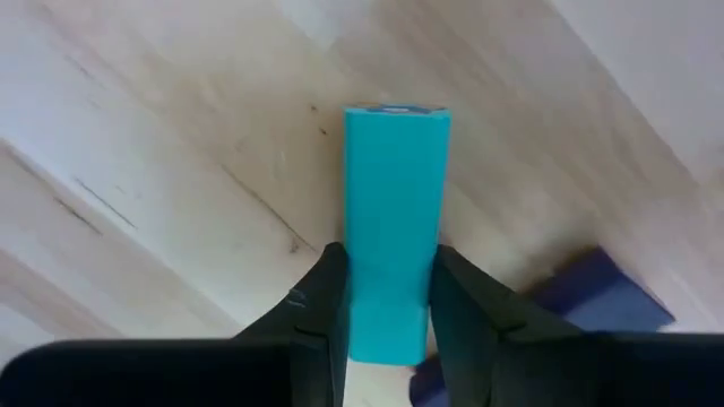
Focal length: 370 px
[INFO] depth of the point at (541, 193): 87 millimeters.
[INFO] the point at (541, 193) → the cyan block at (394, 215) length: 35 millimeters.
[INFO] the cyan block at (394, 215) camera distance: 88 millimeters.
